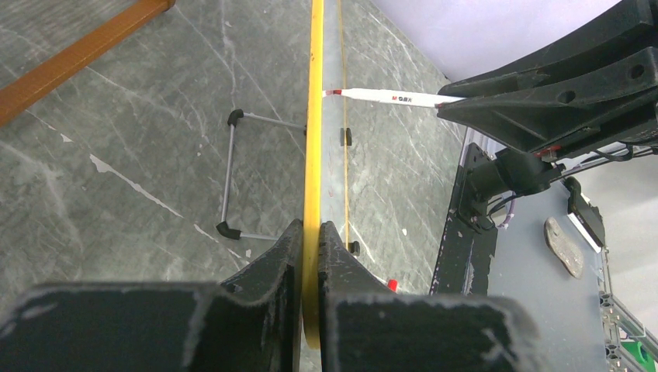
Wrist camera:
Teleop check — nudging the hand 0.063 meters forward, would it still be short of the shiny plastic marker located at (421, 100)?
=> Yep
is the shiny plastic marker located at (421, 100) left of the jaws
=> Nope
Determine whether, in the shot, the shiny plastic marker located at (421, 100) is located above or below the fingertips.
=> Above
